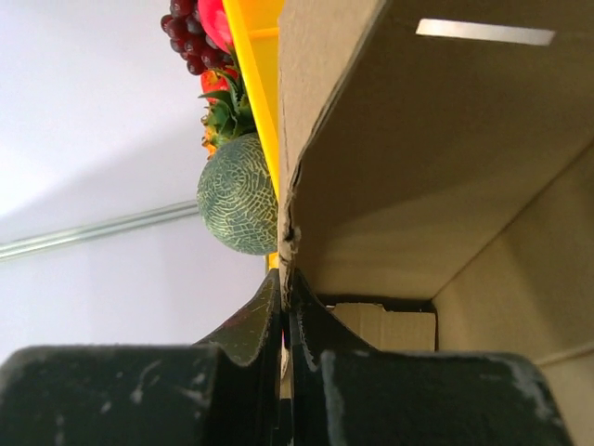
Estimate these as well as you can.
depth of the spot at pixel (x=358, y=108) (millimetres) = 117
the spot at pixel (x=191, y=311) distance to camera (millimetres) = 858
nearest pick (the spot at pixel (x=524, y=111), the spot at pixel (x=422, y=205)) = spot at pixel (x=524, y=111)
